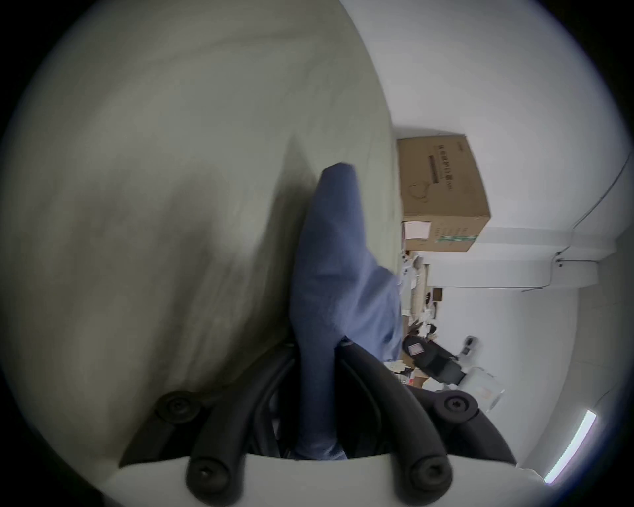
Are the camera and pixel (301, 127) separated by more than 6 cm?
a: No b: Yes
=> b
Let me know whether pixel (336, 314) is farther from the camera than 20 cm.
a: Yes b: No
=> b
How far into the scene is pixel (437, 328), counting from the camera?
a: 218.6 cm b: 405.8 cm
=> a
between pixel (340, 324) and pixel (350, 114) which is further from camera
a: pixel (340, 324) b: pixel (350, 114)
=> b
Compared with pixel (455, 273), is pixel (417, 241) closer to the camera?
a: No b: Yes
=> b
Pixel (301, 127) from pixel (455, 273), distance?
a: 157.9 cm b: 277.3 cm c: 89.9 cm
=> b
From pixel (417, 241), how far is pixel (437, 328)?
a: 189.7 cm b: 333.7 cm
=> a
